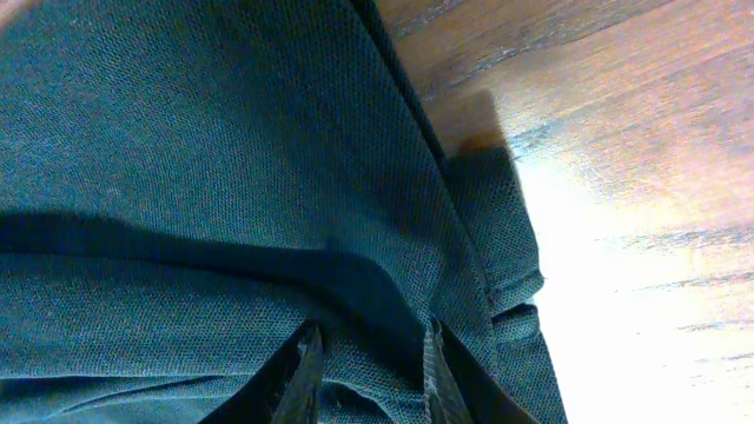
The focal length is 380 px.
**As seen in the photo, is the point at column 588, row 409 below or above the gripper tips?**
below

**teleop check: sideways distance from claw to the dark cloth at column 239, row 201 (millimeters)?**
left by 35 millimeters

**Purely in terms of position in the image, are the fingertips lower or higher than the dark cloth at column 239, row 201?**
lower

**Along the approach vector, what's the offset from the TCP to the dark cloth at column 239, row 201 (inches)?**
0.8 inches

